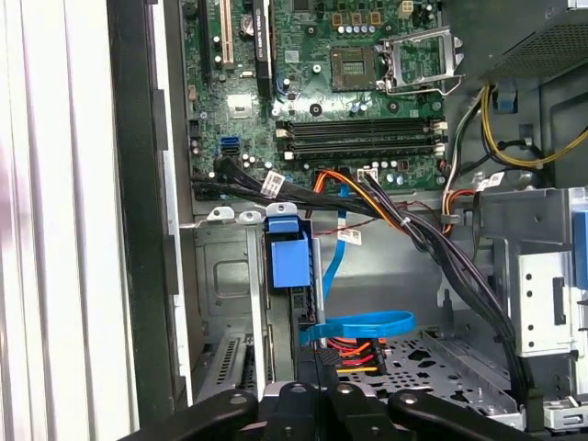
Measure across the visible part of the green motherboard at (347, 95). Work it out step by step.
Real size ~ 24.4 cm
Edges: (186, 95), (440, 95)
Apparent size = 440 - 186 = 254 px
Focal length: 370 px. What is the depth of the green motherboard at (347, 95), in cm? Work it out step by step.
Depth = focal length * real size / apparent size = 370 * 24.4 / 254 = 35.5 cm
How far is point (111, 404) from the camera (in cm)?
19.9
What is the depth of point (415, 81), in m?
0.34
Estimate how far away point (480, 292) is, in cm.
26.0
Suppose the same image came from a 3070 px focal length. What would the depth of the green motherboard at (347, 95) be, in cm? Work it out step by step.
Depth = focal length * real size / apparent size = 3070 * 24.4 / 254 = 294.9 cm
